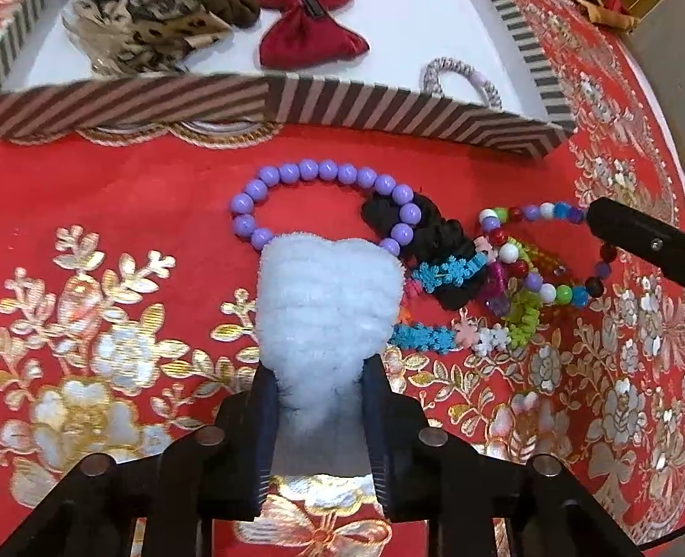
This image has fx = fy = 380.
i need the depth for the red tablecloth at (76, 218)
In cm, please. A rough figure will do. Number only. 14
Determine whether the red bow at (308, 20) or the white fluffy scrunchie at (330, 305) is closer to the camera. white fluffy scrunchie
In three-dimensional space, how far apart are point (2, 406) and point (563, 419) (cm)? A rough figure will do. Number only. 28
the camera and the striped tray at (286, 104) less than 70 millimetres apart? no
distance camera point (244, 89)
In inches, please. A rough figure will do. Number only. 6
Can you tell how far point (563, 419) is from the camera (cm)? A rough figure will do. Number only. 18
